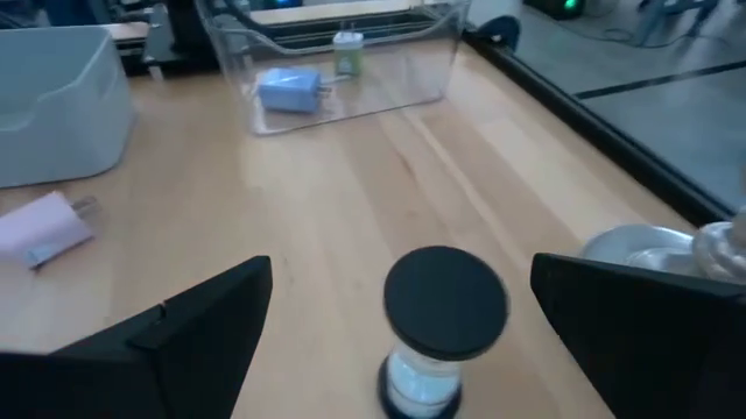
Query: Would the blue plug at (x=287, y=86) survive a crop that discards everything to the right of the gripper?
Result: Yes
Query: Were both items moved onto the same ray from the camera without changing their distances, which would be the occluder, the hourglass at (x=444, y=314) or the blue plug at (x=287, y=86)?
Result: The hourglass
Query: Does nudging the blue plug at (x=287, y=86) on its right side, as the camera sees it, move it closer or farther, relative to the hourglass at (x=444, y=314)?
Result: Farther
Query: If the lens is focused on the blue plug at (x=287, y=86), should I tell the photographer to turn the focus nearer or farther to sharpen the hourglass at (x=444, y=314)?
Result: Nearer
